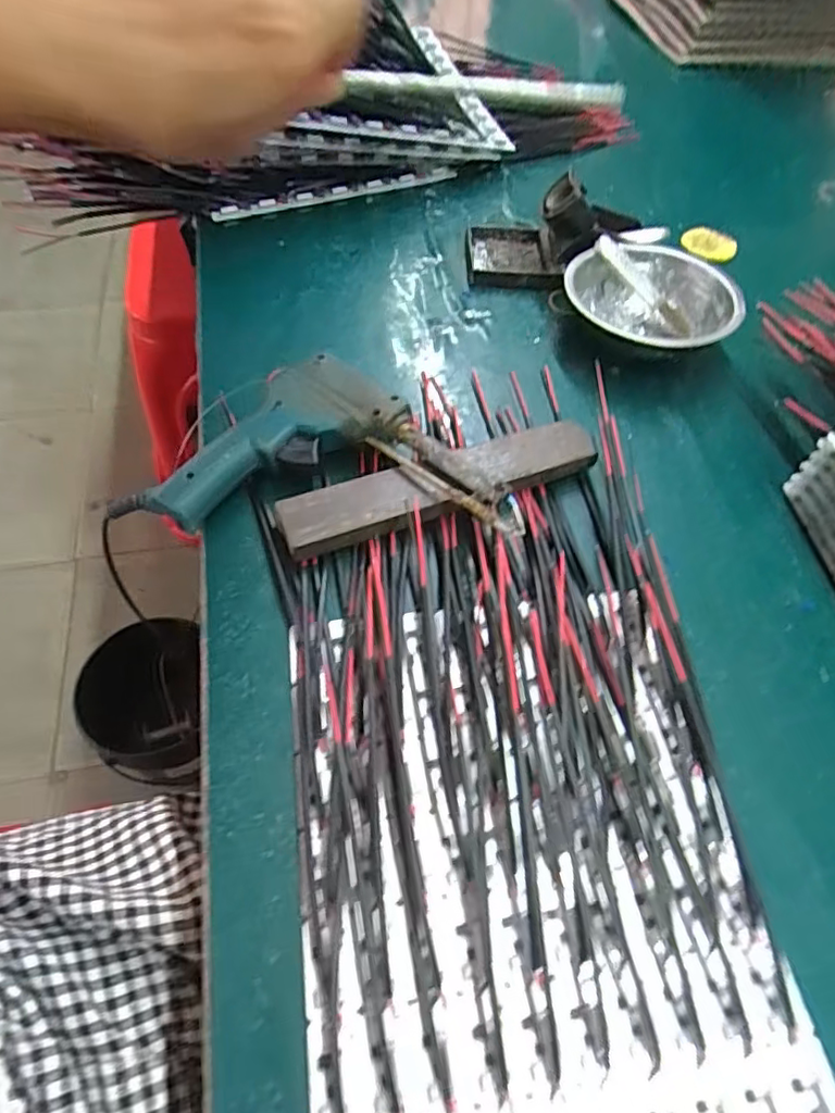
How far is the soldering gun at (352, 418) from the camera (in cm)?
40.3
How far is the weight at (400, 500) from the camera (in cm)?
39.5
